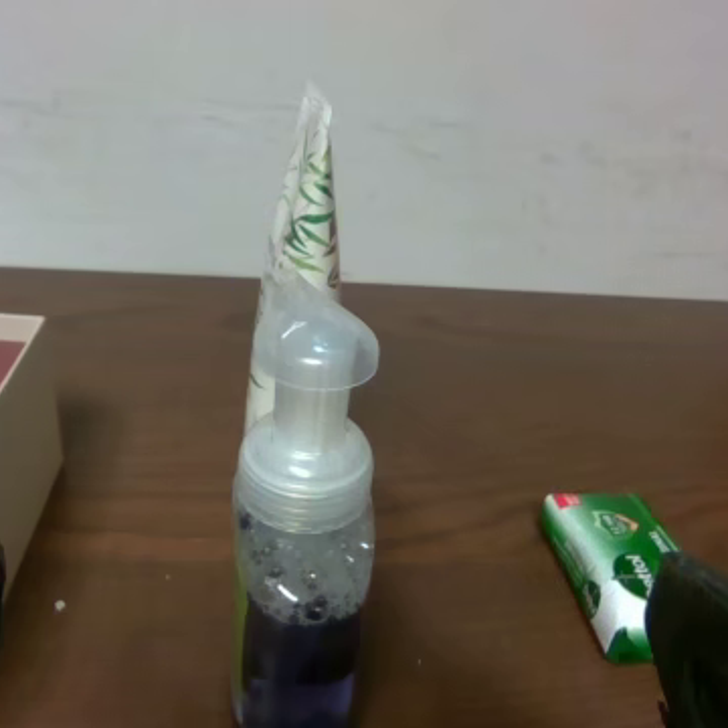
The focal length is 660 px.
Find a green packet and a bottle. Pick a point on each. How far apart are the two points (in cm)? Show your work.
Green packet: at (607, 538), depth ≈ 31.6 cm
Bottle: at (302, 484), depth ≈ 18.4 cm
Offset in the image plane ≈ 15.3 cm
Depth offset = 31.6 - 18.4 = 13.2 cm
Distance = sqrt(offset in the image plane^2 + depth offset^2) = sqrt(15.3^2 + 13.2^2) = 20.2 cm
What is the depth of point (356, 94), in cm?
53.3
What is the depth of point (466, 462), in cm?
40.7
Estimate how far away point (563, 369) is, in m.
0.516
